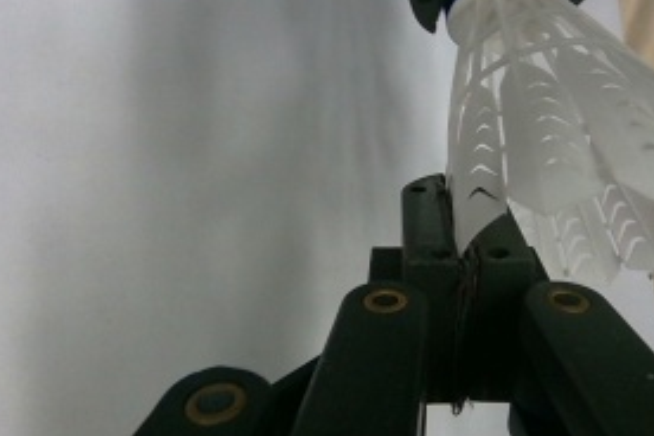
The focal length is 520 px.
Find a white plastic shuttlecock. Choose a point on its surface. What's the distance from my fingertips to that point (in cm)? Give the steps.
Where the fingertips would meet: at (442, 236), depth ~ 11.4 cm
White plastic shuttlecock: at (626, 176), depth ~ 7.2 cm
Ahead = object depth - fingertip depth = 7.2 - 11.4 = -4.2 cm
Right of the fingertips ~ 2.3 cm
Down from the fingertips ~ -1.1 cm
Total distance = sqrt(ahead**2 + right**2 + down**2) = sqrt((-4.2)**2 + 2.3**2 + (-1.1)**2) = 4.9 cm
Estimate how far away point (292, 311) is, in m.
0.181
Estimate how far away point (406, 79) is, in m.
0.196
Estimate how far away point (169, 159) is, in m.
0.181
